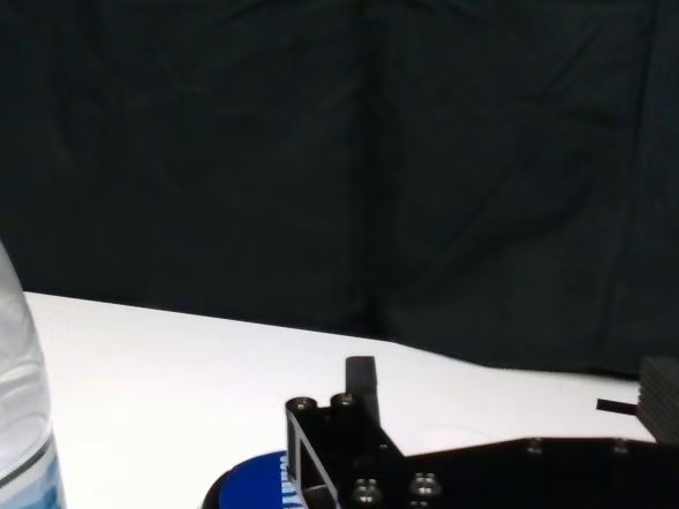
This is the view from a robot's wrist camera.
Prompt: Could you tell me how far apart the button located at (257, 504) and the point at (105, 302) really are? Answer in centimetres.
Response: 35.9 centimeters

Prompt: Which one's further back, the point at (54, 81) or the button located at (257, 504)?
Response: the point at (54, 81)

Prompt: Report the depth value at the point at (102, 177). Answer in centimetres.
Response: 54.4 centimeters

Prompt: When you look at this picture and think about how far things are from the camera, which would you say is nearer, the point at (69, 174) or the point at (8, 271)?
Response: the point at (8, 271)

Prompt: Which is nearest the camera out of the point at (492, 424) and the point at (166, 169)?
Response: the point at (492, 424)

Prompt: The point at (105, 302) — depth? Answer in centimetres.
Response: 60.1 centimeters

